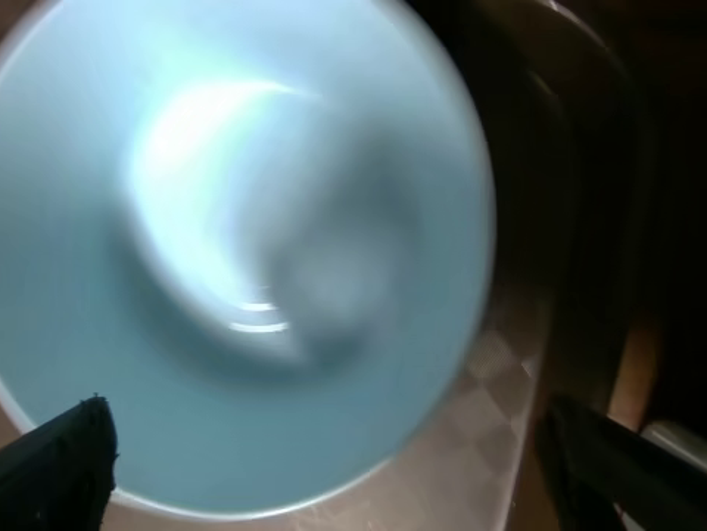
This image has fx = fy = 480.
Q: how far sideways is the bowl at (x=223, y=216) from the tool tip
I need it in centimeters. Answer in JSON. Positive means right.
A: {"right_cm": -3.0}
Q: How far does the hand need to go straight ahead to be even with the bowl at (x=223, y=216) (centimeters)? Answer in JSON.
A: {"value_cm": 7.1}
